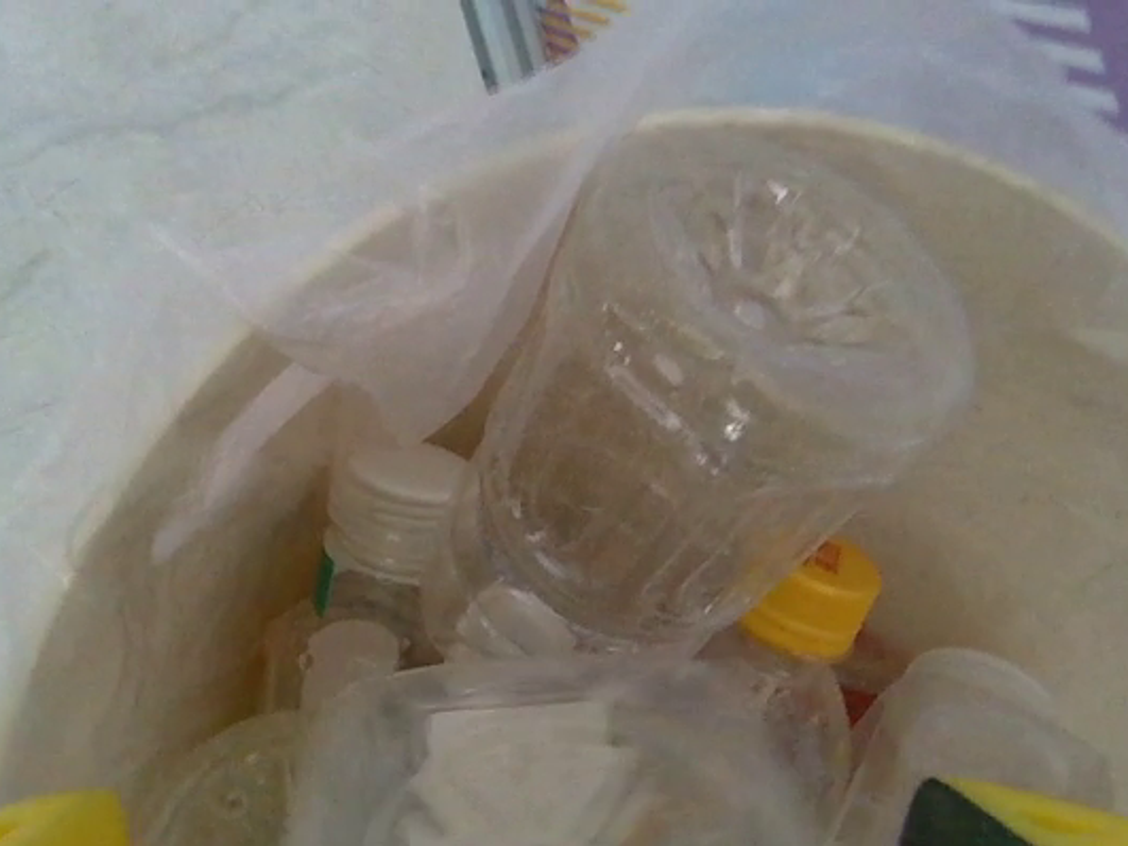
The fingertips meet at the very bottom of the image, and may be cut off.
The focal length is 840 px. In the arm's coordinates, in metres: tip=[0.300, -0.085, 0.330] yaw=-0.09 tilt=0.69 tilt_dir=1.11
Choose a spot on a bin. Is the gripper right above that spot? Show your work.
Bin: at (1033, 543)
Spot straight below the gripper: (319, 700)
Gap right in the image: about 0.161 m
Gap up in the image: about 0.047 m
Image right, in the arm's axes = (cos(yaw), sin(yaw)) = (cos(-0.09), sin(-0.09)) = (0.996, -0.090)
Image up, in the arm's axes = (-sin(yaw), cos(yaw)) = (0.090, 0.996)
Move = gap right * image right + gap up * image up = 0.161 * (0.996, -0.090) + 0.047 * (0.090, 0.996) = (0.165, 0.032) m
Target = tip + move = (0.300, -0.085) + (0.165, 0.032) = (0.465, -0.053) m
Length of the move = sqrt(0.165^2 + 0.032^2) = 0.168 m
Lined up (within 0.02 m)? 0.168 >= 0.02, so no
